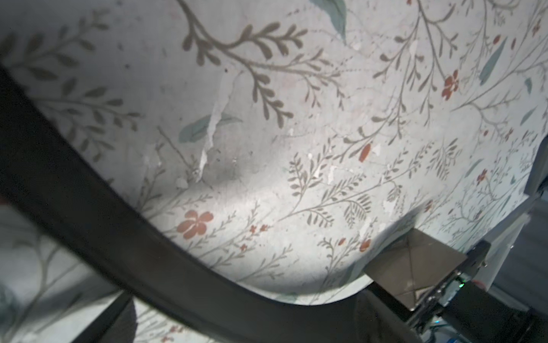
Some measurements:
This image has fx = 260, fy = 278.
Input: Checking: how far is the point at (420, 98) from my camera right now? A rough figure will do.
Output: Close to 17 cm.
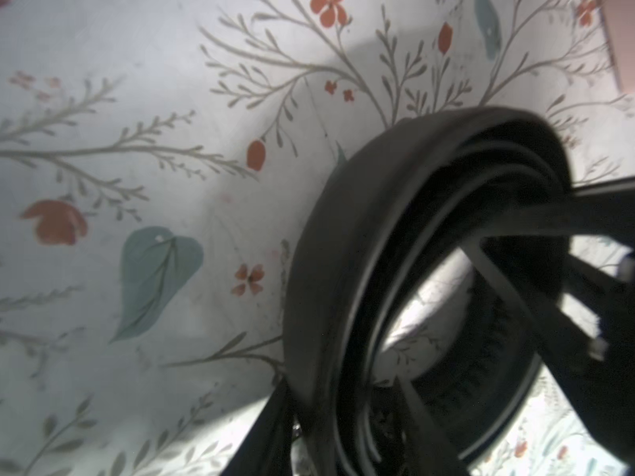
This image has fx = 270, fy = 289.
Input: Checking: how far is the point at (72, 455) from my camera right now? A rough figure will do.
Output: Close to 8 cm.
